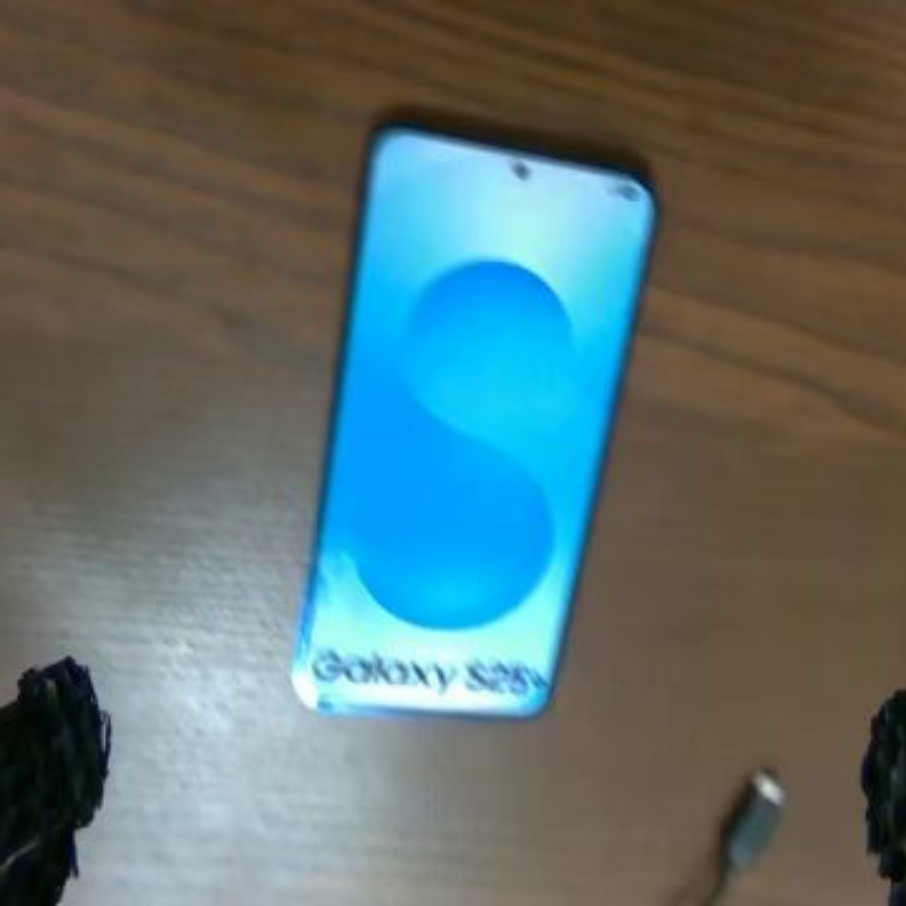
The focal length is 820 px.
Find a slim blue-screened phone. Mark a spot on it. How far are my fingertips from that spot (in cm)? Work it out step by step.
Where the fingertips would meet: pixel (475, 744), depth ≈ 9.5 cm
Slim blue-screened phone: pixel (504, 235), depth ≈ 20.4 cm
Forward = object depth − fingertip depth = 20.4 − 9.5 = 10.9 cm
Right of the fingertips ≈ 0.6 cm
Down from the fingertips ≈ -8.8 cm
Distance = √(forward² + right² + down²) = √(10.9² + 0.6² + (-8.8)²) = 14.0 cm
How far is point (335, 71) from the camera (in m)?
0.194
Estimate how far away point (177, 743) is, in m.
0.235
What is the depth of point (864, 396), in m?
0.247
